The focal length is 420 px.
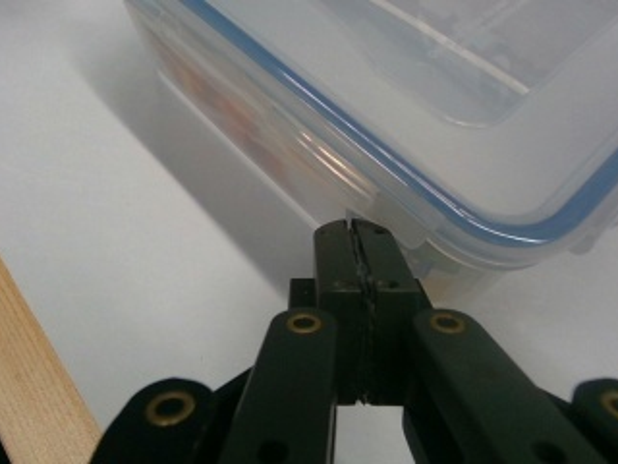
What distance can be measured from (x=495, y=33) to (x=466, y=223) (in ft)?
0.56

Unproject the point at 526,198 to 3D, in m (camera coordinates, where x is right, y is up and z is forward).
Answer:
(0.045, 0.007, 0.086)

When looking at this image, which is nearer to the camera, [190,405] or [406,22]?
[190,405]

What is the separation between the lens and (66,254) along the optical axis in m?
0.16

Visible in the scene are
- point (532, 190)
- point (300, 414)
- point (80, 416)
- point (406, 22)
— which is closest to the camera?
point (300, 414)

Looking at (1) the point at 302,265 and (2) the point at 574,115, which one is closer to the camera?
(2) the point at 574,115

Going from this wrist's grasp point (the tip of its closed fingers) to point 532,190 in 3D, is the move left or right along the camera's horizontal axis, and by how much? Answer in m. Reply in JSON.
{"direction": "right", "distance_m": 0.037}

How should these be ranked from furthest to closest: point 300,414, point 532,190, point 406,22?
point 406,22 → point 532,190 → point 300,414

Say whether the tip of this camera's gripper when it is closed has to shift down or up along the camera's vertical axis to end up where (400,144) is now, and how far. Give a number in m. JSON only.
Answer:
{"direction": "up", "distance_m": 0.026}

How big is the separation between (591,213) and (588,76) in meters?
0.04

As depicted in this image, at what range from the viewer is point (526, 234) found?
0.08 metres

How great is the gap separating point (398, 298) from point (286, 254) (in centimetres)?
8.4

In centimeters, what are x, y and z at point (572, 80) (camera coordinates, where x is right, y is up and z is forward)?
(6.4, 3.7, 10.0)

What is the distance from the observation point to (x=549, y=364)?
0.448 ft

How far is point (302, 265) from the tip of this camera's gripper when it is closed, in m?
0.04

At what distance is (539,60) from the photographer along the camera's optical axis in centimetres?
20.0

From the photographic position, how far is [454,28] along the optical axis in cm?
21.4

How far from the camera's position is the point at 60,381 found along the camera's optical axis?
140mm

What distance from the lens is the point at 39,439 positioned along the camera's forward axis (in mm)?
132

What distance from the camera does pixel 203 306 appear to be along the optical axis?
14.9cm

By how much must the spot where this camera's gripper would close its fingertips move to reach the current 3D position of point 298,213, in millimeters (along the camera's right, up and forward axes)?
(-14, 14, 53)

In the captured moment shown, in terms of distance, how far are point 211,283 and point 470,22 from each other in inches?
7.28

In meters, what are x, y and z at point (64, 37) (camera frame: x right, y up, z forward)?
(-0.125, 0.100, 0.215)

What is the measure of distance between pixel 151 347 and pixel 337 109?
0.332 ft

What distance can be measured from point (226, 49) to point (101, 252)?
9.3 cm

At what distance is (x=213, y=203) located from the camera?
0.550ft
